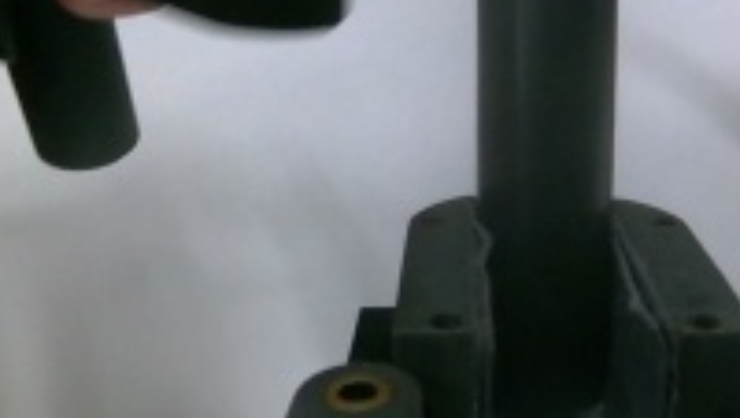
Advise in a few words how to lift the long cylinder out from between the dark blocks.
Grip firmly and pull straight up
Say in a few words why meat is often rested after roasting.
So it keeps its juices
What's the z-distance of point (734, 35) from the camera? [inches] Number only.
11.8
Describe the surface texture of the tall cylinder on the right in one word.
smooth
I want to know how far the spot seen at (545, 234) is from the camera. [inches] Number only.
3.0
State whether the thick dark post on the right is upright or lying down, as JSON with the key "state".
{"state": "upright"}
